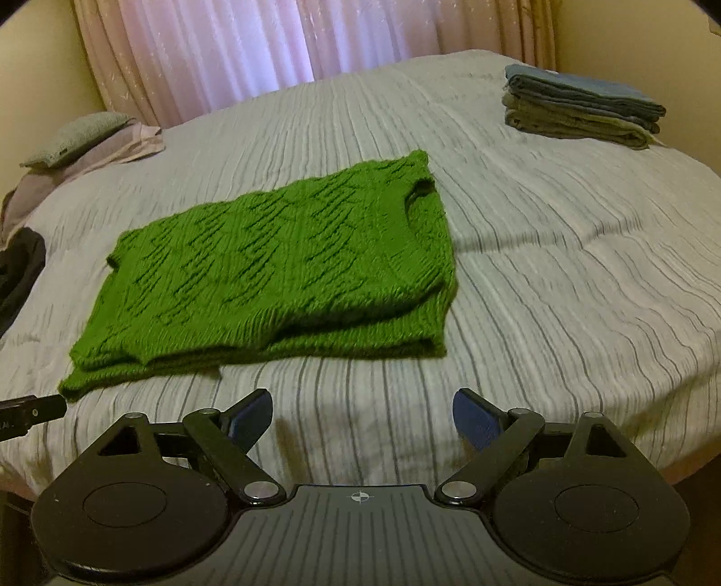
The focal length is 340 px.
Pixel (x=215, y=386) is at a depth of 18.4cm.
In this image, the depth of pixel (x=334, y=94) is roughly 80.6cm.
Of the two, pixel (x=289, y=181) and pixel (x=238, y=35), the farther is pixel (x=238, y=35).
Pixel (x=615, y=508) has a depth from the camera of 4.3cm.
